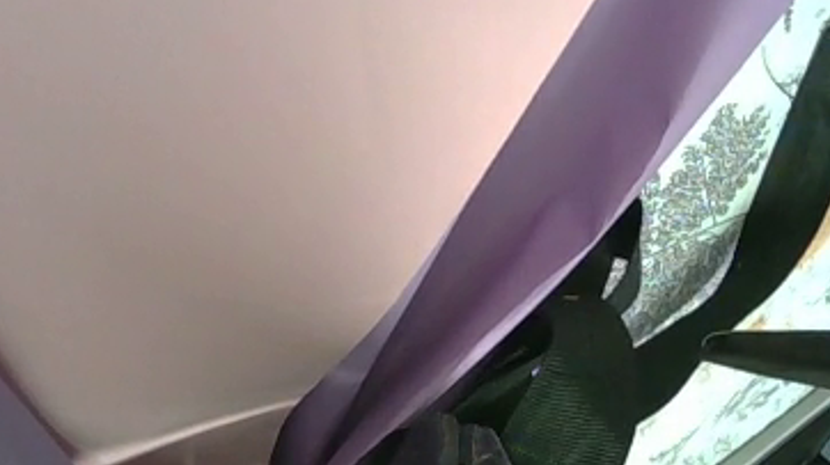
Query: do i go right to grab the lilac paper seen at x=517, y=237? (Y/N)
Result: Y
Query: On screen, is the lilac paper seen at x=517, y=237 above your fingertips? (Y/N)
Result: Y
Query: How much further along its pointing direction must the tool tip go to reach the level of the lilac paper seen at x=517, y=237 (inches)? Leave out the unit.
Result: 1.8
